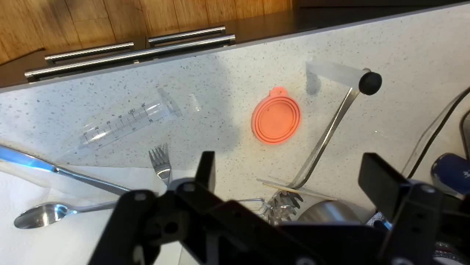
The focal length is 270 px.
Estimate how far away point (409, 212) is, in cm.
9.3
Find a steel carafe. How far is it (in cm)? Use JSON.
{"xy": [328, 211], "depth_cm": 58.9}
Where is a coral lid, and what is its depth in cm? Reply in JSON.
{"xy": [276, 118], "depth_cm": 47.7}
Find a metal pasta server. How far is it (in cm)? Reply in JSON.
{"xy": [328, 136], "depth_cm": 53.1}
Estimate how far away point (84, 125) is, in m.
0.388
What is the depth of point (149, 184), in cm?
45.6
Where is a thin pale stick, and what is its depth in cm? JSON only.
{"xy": [300, 191], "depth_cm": 54.5}
